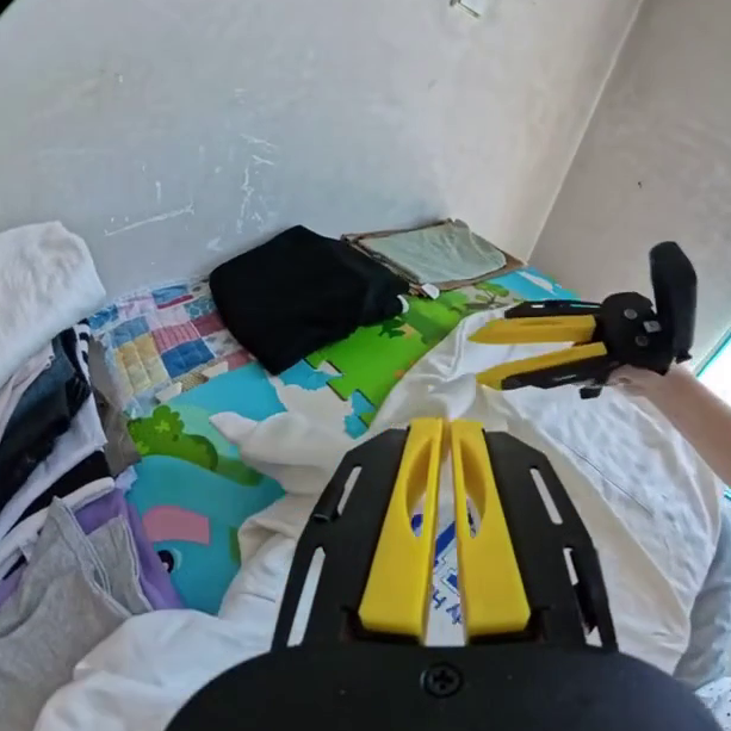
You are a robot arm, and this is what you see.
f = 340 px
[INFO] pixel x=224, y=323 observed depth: 23.5 inches
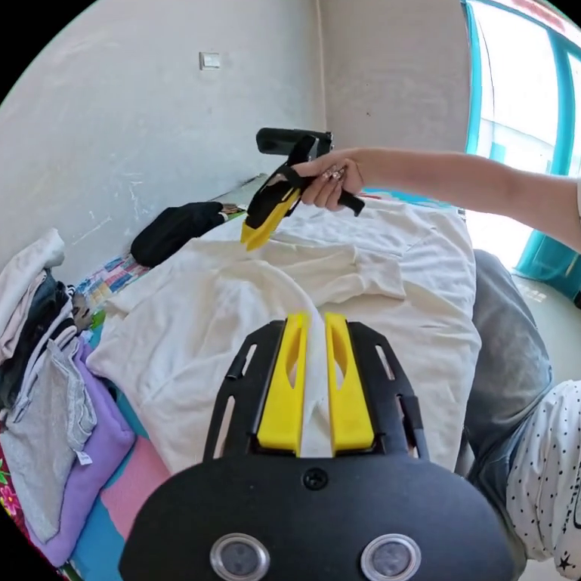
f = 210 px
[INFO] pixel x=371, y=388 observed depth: 2.7 inches
